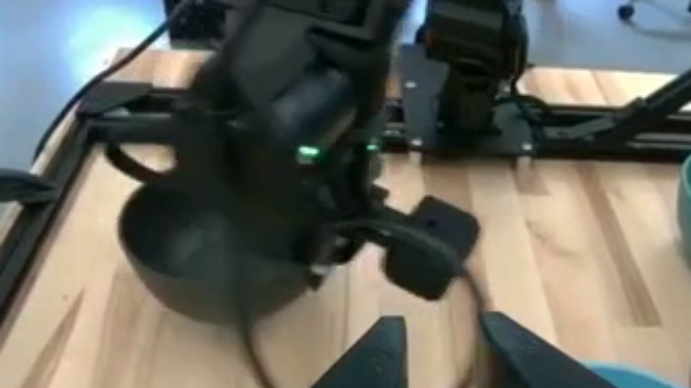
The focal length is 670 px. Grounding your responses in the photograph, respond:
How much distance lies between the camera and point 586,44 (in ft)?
8.737

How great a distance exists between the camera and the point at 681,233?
59.2cm

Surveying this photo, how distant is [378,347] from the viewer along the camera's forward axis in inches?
3.54

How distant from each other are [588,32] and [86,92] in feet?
8.154

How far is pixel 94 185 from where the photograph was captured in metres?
0.616

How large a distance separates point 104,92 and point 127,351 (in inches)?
12.92

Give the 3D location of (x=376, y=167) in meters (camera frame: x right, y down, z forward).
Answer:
(0.017, -0.014, 0.367)

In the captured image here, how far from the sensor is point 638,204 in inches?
24.51

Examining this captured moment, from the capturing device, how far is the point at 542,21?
9.244 feet

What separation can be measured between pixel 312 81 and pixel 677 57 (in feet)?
8.960

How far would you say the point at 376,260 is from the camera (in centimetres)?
55.3

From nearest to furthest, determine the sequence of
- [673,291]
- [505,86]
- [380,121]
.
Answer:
1. [380,121]
2. [673,291]
3. [505,86]

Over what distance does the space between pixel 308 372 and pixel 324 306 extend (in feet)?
0.206

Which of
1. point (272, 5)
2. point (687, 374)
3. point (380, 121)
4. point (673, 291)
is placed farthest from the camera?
point (673, 291)

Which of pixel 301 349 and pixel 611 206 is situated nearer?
pixel 301 349

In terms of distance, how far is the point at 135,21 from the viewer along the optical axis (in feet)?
9.164

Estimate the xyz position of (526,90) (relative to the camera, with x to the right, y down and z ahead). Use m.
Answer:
(0.210, -0.119, 0.776)

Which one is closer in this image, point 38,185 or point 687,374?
point 687,374

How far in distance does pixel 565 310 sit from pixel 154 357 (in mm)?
310

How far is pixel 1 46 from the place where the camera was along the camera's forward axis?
2.608 metres

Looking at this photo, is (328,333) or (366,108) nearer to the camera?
(366,108)

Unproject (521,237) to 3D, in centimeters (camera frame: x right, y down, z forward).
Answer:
(15.5, 3.8, 58.0)

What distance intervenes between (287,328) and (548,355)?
422 millimetres
